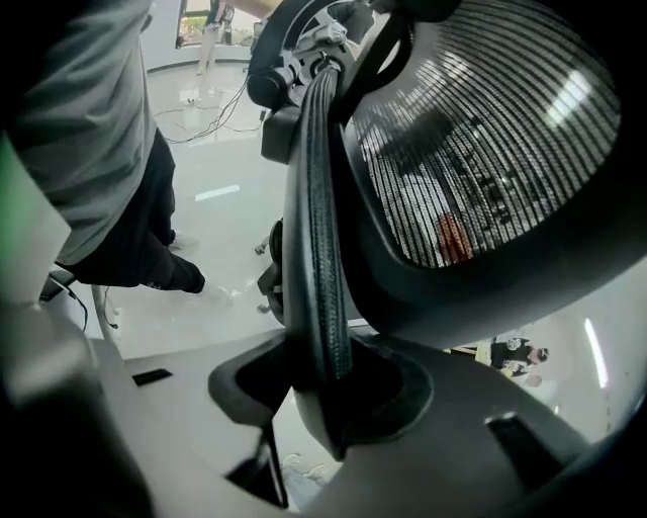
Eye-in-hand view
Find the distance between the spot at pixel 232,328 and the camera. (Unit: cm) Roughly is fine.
The camera is 85 cm from the spot at pixel 232,328.
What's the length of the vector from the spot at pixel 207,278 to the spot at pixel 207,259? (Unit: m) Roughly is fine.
About 0.14 m, straight-line.
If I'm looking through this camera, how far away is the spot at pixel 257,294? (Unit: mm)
The spot at pixel 257,294 sits about 1005 mm away.
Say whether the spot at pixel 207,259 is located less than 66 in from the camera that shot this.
yes
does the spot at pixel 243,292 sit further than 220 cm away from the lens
no
